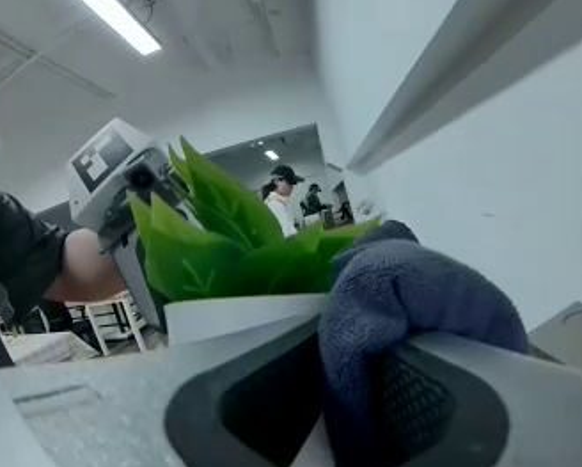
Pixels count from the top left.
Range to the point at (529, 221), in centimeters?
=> 52.8
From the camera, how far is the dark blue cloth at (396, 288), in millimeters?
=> 86
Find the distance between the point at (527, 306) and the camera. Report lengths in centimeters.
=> 62.4
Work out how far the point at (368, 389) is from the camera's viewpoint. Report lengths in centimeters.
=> 8.7
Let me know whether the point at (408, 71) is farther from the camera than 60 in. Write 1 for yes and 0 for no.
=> 0
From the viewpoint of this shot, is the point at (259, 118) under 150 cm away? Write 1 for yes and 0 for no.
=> 0
